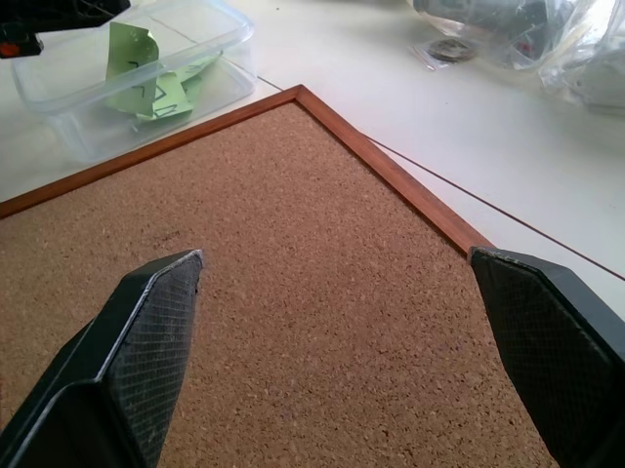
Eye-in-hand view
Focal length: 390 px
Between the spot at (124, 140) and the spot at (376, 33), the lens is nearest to the spot at (124, 140).
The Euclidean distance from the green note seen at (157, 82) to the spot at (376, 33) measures 26.8 cm.
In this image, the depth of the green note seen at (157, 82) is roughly 34.8 cm.
